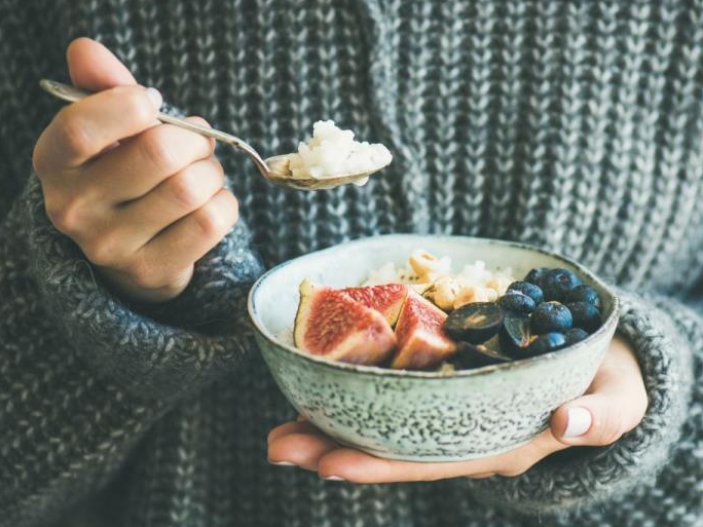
How far is the speckled glazed bowl located at (421, 396) from me, looking through this camera? I need it in cm. 44.1
How far is the sliced fig located at (340, 327) from me, looking through this camera? I need it in cm. 47.1
How far is the surface at (304, 73) from me, looking through this camera? I need it in cm. 59.3
How far is the surface at (273, 88) from me, looking through this camera? I need it in cm. 59.6
How far is the surface at (328, 266) from me, looking through this camera? I need it in cm. 54.8
How far is the surface at (495, 221) from me, looking through this camera? I need it in cm. 63.0
Q: distance between the surface at (304, 73) and the sliced fig located at (340, 327)? I need it in cm. 17.8
What is the true 3D distance from the speckled glazed bowl located at (421, 396) to the surface at (495, 221)? I need it in cm. 20.9
